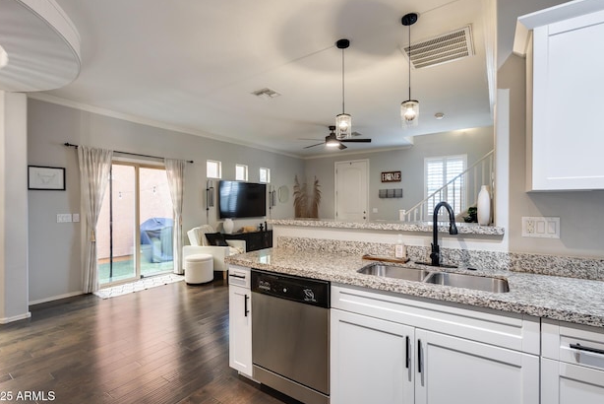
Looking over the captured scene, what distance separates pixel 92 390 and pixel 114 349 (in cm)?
62

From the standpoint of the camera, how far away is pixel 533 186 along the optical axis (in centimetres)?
140

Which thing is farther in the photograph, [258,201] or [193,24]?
[258,201]

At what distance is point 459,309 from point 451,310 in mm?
38

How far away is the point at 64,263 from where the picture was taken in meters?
3.94

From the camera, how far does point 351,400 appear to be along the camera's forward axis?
5.23 ft

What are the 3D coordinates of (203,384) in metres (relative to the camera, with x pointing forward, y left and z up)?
(2.10, 0.75, -1.37)

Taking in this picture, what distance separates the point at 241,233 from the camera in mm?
6079

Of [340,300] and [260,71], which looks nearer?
[340,300]

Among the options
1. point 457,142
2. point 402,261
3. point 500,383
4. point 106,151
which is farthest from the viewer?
point 457,142

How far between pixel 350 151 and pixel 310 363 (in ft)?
22.2

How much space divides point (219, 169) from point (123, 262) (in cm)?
254

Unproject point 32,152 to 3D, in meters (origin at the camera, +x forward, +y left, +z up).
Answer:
(3.65, 3.52, 0.65)

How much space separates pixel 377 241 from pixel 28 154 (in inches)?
176

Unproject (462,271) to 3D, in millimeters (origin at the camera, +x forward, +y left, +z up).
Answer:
(1658, -948, -409)

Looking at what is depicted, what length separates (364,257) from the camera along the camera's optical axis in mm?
2043

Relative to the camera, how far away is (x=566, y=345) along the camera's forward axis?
1090 mm

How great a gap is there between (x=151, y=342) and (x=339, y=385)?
2.05 meters

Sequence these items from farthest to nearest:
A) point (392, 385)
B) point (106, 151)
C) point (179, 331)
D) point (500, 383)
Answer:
point (106, 151) > point (179, 331) > point (392, 385) > point (500, 383)

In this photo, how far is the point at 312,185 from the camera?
875cm

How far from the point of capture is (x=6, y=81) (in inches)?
112

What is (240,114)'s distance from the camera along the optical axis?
466cm

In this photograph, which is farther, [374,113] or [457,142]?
[457,142]
